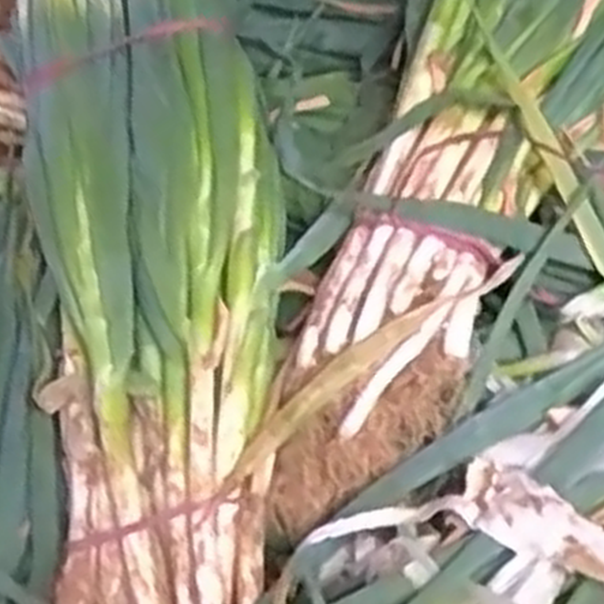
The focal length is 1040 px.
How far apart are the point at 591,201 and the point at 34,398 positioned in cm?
58.5

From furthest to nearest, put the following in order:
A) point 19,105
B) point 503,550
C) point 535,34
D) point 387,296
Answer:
1. point 19,105
2. point 535,34
3. point 387,296
4. point 503,550

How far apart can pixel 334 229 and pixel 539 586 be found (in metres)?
0.39

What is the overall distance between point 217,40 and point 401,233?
27.8 cm

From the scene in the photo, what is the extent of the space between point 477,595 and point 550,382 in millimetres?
239

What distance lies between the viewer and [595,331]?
1033 mm

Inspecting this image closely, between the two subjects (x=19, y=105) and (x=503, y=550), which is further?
(x=19, y=105)

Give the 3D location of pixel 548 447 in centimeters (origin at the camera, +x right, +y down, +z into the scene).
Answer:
(22.2, 13.1, 93.5)

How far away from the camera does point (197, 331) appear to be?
99.0cm

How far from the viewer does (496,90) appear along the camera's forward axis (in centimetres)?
104.6

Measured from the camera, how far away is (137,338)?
1.00m

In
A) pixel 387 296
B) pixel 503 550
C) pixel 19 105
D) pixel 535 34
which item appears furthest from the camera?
pixel 19 105

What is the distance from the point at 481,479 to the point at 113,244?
0.41 m

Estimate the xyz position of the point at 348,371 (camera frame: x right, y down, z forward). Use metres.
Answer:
(0.042, 0.062, 0.942)

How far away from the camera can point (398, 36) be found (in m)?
1.20

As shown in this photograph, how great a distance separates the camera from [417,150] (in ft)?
3.35

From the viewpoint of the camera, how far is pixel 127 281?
1.01 m

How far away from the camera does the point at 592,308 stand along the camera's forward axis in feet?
3.33

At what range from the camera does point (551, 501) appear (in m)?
0.86

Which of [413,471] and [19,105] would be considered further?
[19,105]

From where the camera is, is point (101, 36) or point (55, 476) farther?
point (101, 36)

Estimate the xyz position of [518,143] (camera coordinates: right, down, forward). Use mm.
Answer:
(217, -158, 1024)

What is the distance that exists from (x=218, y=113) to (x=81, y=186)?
152mm
